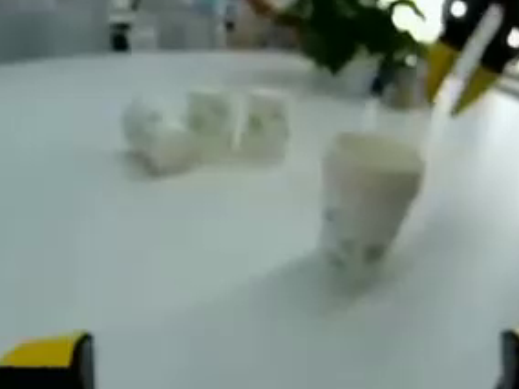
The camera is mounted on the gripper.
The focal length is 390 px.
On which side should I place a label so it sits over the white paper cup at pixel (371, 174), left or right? right
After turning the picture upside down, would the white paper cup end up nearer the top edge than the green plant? yes
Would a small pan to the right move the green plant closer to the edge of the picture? no
